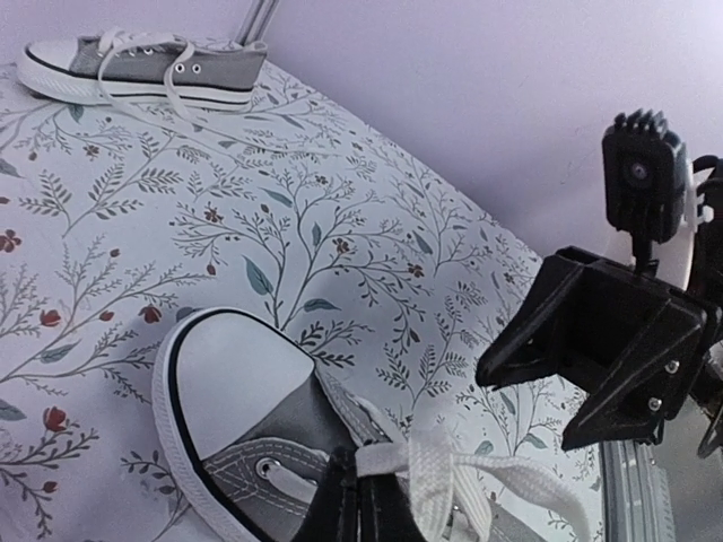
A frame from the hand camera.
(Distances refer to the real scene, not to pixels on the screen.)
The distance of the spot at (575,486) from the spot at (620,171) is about 26.5 centimeters.
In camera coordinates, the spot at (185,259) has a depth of 22.2 centimeters.
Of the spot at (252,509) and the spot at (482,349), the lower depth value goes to the spot at (252,509).
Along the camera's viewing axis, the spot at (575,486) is 25.3 centimeters out.
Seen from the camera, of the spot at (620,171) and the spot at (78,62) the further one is the spot at (78,62).
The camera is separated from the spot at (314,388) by 15.3 centimeters.
